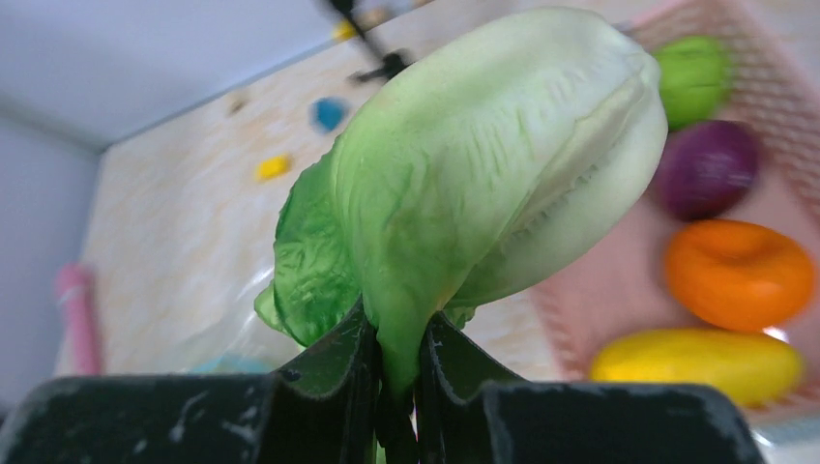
Give me the width of the lettuce at (484, 174), please. Answer in millimetres.

81

Give the true size of the lettuce at (484, 174) along its longest axis. Answer in millimetres.

158

Camera-to-lettuce at (484, 174) range? Answer in millimetres.

118

